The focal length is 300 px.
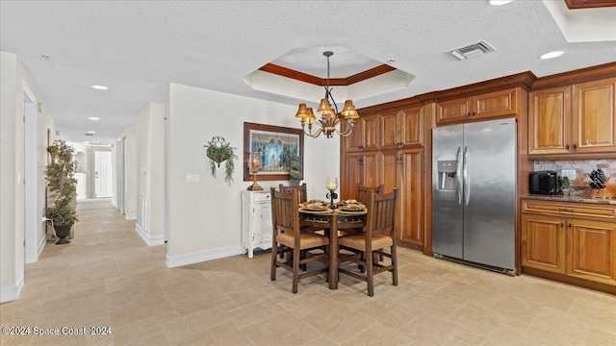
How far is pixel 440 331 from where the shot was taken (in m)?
2.29

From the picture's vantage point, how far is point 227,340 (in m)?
2.16

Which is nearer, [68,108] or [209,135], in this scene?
[209,135]

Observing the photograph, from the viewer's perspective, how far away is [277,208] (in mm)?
3320

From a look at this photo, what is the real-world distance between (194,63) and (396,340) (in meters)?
3.15

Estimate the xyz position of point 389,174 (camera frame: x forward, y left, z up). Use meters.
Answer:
(4.86, -1.32, -0.02)

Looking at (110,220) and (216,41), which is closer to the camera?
(216,41)

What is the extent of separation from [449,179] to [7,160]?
4948 millimetres

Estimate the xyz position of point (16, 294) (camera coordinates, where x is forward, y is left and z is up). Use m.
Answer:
(2.81, 2.74, -1.15)

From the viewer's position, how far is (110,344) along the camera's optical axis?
211 cm

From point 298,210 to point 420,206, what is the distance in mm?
2194

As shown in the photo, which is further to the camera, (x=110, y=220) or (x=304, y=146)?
(x=110, y=220)

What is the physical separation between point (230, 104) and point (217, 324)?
297cm

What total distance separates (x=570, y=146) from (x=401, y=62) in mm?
2163

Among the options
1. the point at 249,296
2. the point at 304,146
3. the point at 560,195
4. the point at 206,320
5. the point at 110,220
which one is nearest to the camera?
the point at 206,320

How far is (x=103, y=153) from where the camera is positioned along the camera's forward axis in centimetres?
1222

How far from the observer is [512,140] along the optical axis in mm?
3480

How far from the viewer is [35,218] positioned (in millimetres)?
4047

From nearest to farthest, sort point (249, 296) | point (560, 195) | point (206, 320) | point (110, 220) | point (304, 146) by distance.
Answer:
point (206, 320) → point (249, 296) → point (560, 195) → point (304, 146) → point (110, 220)

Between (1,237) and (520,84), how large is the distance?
562cm

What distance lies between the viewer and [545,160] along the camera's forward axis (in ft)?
12.4

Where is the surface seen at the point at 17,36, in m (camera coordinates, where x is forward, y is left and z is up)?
(2.49, 2.42, 1.14)

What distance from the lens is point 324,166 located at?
18.1 ft
